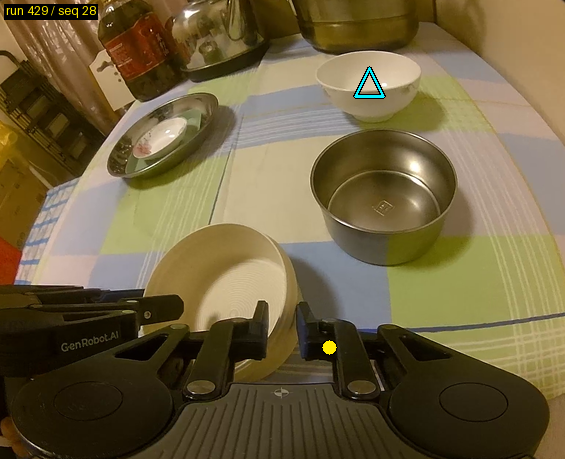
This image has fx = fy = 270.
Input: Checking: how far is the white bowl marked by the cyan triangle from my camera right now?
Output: 310 millimeters
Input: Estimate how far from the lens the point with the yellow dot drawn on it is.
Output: 88 millimeters
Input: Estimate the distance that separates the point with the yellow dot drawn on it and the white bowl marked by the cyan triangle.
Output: 337 millimeters
